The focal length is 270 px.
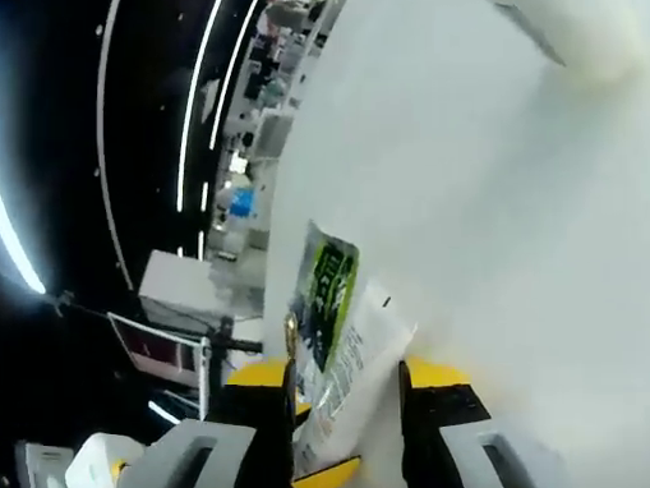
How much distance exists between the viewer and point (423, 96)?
150mm

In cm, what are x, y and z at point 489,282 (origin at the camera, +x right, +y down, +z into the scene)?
(6.1, 1.5, 8.7)

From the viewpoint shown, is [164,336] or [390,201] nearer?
[390,201]

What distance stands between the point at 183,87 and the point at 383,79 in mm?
4751

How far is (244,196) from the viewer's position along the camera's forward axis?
3.024 meters

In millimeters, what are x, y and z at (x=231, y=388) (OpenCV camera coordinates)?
(-32, 49, 79)

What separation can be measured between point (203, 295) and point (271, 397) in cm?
468.7

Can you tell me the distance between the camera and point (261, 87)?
14.926 ft

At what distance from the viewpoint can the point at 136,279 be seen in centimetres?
400.1

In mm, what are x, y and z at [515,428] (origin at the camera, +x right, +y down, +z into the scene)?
(62, 62, 57)

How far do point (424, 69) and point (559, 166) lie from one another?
0.133 m

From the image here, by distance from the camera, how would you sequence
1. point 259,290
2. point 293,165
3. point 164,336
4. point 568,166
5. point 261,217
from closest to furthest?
point 568,166 → point 164,336 → point 293,165 → point 261,217 → point 259,290

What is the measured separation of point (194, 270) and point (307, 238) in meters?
4.781

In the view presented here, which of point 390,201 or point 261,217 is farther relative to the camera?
point 261,217

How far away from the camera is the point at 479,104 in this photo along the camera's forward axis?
0.102 metres

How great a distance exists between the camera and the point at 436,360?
0.104 m

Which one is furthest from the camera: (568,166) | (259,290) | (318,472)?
(259,290)

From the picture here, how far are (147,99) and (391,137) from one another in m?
4.111

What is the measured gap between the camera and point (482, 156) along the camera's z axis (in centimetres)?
9.9

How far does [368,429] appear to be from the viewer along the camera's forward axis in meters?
0.137

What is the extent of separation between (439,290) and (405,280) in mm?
28

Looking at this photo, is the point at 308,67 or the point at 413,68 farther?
the point at 308,67

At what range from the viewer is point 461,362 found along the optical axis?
0.090 metres
